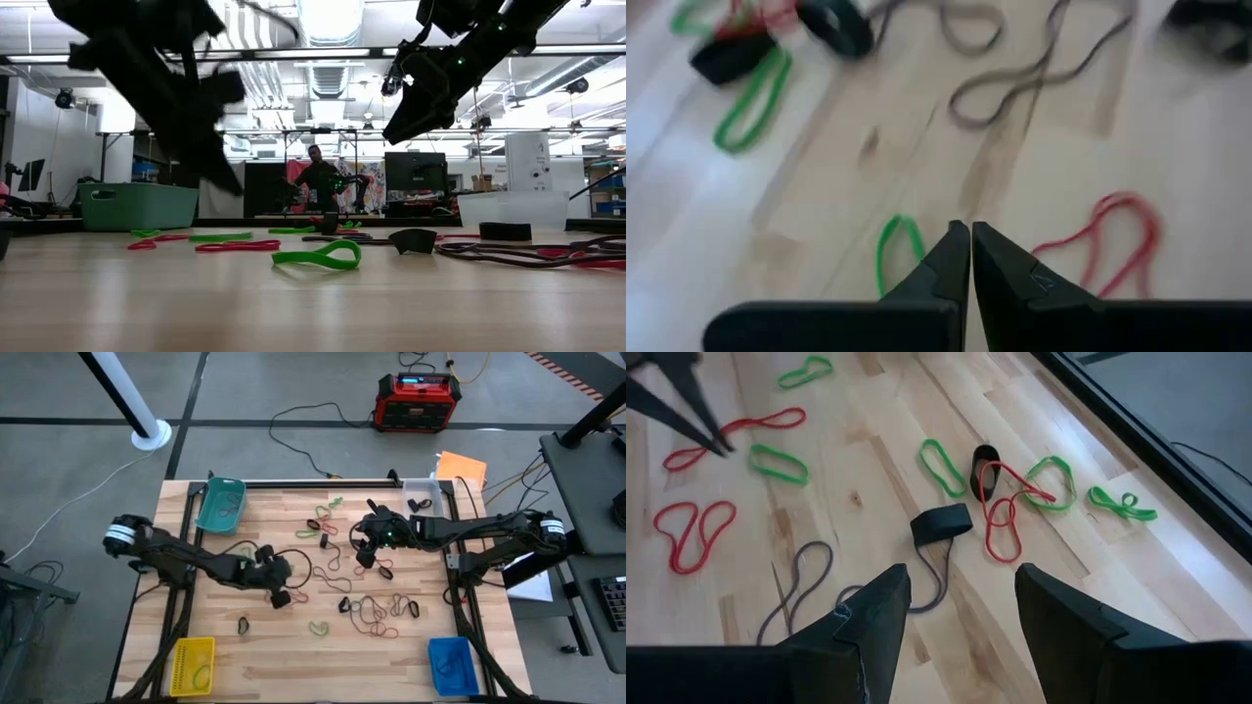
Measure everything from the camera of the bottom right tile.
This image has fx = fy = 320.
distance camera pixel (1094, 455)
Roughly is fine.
0.32 m
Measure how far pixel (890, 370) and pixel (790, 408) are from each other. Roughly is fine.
0.13 m
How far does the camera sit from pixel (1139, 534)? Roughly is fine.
0.27 m
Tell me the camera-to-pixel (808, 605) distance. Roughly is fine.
0.24 m
